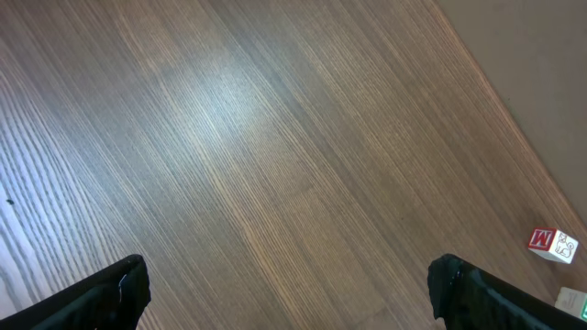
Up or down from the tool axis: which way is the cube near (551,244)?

down

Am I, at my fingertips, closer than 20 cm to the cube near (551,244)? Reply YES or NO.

NO

